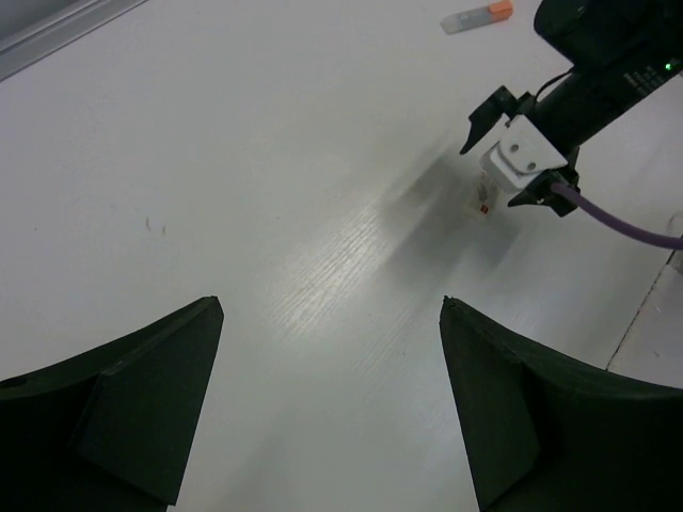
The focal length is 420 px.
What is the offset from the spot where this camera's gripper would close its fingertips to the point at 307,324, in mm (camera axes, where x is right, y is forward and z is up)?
(-32, 279, -51)

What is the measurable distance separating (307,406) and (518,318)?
0.849 feet

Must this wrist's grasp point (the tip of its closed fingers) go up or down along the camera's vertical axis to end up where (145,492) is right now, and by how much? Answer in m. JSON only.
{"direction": "down", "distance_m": 0.036}

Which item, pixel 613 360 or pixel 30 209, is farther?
pixel 613 360

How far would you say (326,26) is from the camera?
1.769 feet

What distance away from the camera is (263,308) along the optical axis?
0.423 meters

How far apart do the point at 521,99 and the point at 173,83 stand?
1.242 ft

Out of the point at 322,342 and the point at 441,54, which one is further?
the point at 441,54

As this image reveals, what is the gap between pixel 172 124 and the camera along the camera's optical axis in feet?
1.499

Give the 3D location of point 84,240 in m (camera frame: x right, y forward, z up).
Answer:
(-0.254, 0.404, 0.015)

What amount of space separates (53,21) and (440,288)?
20.76 inches

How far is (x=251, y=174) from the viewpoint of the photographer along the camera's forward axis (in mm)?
460

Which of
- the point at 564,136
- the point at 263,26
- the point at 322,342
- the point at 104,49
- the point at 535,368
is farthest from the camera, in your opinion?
the point at 263,26

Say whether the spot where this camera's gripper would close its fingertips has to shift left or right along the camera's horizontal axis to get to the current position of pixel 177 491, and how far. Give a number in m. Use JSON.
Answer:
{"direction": "left", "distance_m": 0.040}

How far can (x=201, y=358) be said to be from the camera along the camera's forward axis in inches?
5.21

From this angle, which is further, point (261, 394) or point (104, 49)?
point (104, 49)

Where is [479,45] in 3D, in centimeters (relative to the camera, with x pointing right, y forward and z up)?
(19.0, 58.8, 29.9)

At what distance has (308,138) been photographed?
48.8 cm

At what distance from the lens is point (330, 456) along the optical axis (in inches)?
15.67

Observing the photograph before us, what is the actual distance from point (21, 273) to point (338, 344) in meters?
0.306

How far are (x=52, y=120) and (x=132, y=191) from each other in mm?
114

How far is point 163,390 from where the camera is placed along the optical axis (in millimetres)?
106

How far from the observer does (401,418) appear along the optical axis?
1.386 ft

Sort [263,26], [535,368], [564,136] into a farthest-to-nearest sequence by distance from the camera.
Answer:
[263,26]
[564,136]
[535,368]

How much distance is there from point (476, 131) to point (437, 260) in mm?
146

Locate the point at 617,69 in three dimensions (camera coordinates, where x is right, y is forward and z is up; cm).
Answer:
(21.0, 31.9, 14.4)

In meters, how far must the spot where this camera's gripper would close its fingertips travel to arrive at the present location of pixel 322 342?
0.286
